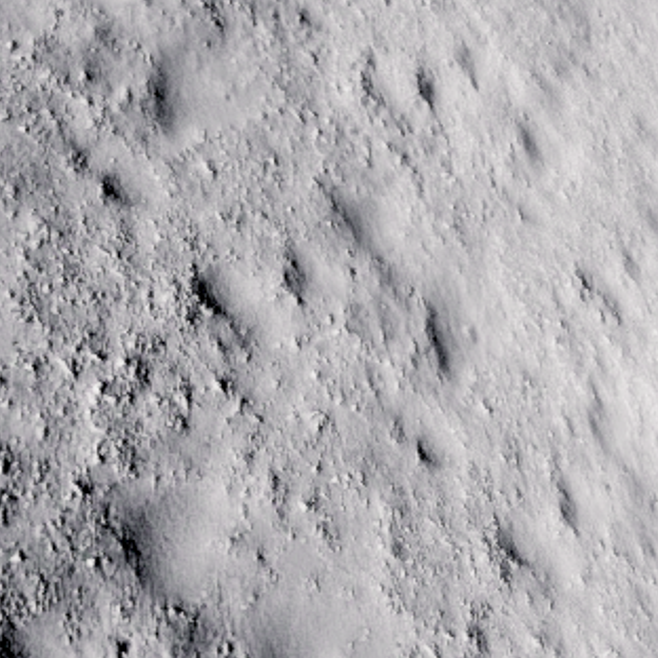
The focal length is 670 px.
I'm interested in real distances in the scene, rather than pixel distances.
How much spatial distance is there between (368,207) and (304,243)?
1.17 m

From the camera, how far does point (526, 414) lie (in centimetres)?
822

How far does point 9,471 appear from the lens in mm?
5169

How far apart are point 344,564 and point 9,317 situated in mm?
3568

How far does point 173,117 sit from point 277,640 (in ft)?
16.4

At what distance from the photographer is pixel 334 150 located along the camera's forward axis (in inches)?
320

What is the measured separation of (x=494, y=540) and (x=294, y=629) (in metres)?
2.47

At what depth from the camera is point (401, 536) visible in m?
6.81

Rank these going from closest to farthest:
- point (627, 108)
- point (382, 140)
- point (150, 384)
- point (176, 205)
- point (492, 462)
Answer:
1. point (150, 384)
2. point (176, 205)
3. point (492, 462)
4. point (382, 140)
5. point (627, 108)

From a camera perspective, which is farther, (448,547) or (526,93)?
(526,93)

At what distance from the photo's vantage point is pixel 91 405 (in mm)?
5632

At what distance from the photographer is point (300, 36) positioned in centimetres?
853

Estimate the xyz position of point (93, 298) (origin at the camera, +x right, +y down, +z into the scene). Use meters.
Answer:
(-2.02, -0.30, 5.91)

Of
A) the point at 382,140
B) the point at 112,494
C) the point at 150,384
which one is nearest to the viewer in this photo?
the point at 112,494

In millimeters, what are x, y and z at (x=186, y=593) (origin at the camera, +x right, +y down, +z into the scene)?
(-1086, 1985, 5591)

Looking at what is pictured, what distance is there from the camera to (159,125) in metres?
6.85

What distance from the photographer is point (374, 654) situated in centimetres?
627

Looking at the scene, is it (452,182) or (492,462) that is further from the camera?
(452,182)

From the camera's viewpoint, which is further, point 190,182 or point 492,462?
point 492,462

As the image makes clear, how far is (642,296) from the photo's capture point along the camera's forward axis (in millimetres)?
10096

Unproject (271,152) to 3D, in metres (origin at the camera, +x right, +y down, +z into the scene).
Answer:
(-0.66, -2.04, 7.55)

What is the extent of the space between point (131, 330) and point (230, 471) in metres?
1.50

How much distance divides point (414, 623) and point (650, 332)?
5778mm
